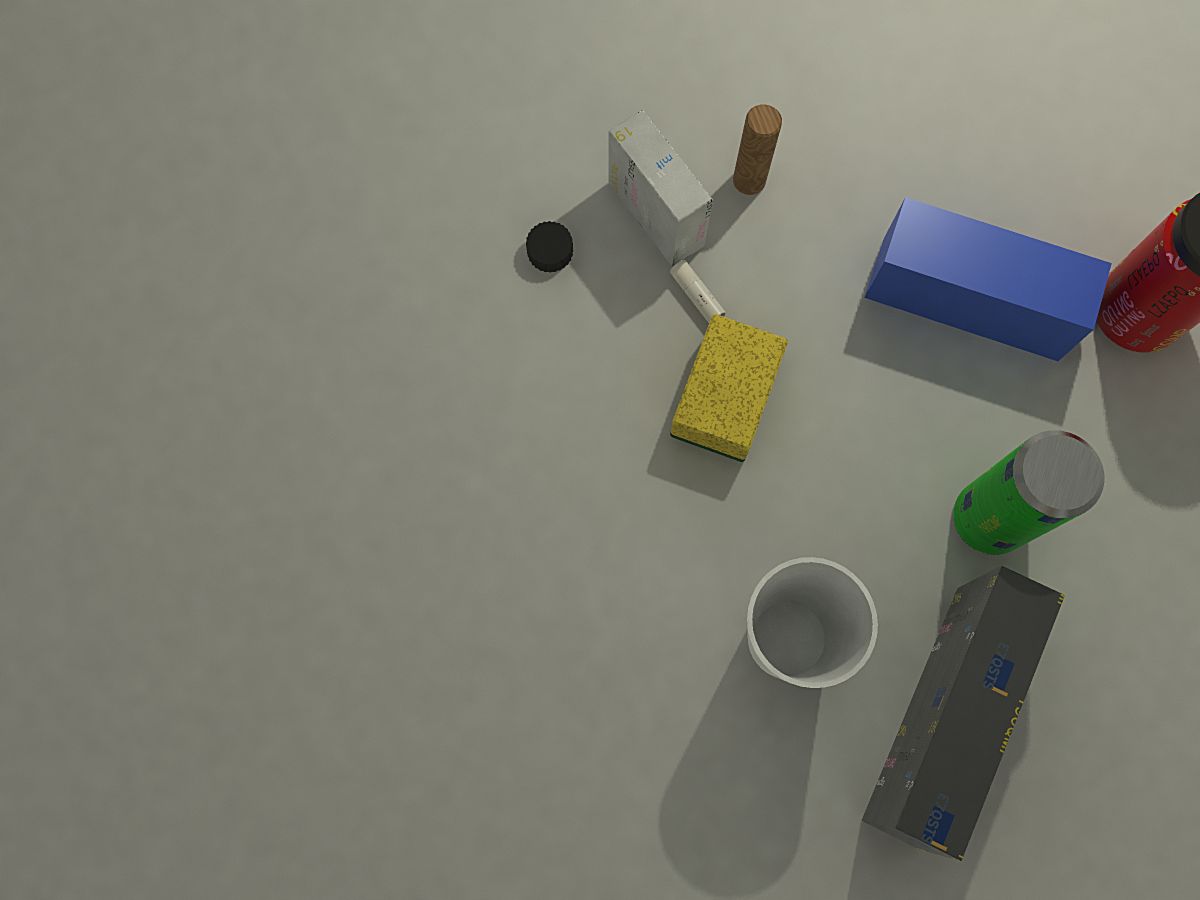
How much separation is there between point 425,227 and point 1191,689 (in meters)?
0.623

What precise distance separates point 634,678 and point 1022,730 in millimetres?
259

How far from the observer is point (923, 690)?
76.5 centimetres

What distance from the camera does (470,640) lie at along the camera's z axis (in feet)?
2.624

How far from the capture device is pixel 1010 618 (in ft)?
2.317

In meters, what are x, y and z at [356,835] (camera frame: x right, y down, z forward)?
(-0.158, 0.250, 0.768)

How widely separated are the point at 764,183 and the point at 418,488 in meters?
0.338

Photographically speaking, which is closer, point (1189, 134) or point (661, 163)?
point (661, 163)

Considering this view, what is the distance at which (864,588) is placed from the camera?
2.321ft

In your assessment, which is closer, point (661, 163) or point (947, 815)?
point (947, 815)

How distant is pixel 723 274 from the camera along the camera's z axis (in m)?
0.867

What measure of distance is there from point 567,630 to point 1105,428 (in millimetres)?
405

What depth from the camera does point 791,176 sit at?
2.910ft

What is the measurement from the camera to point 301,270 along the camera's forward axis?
87.0 cm

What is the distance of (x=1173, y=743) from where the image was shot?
77.9 cm

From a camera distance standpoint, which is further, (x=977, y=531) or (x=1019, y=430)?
(x=1019, y=430)

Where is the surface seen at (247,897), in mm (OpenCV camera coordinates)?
(-226, 287, 759)
